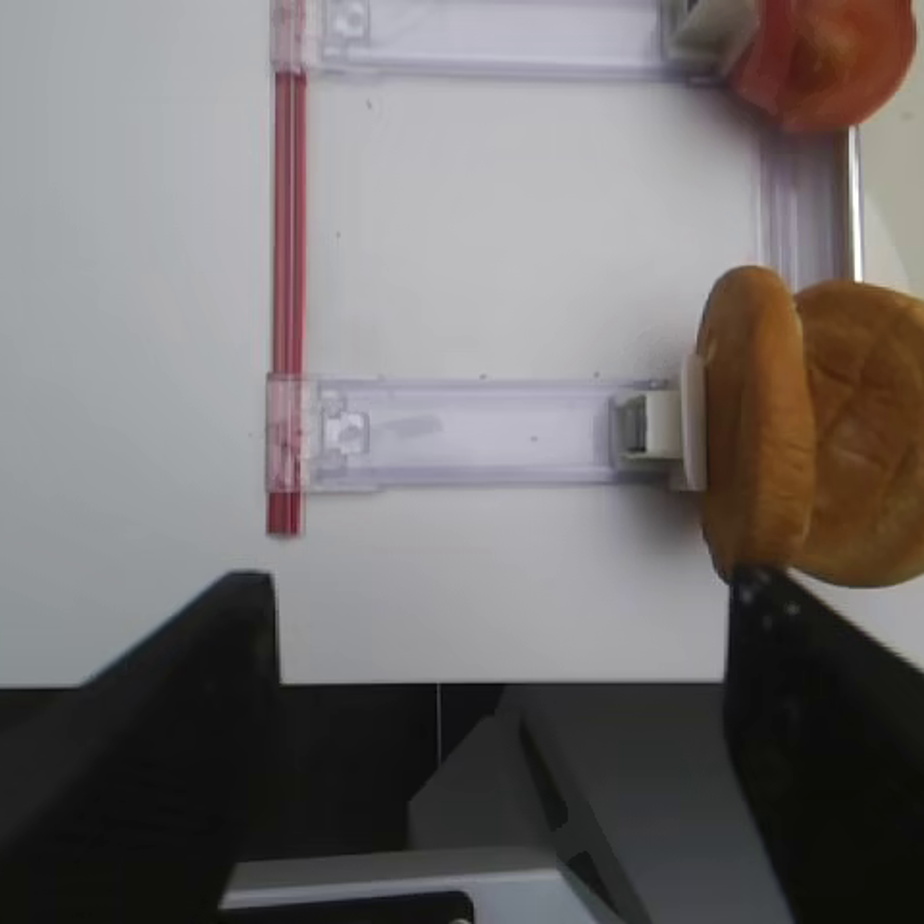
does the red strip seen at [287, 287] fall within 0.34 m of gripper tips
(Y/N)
Y
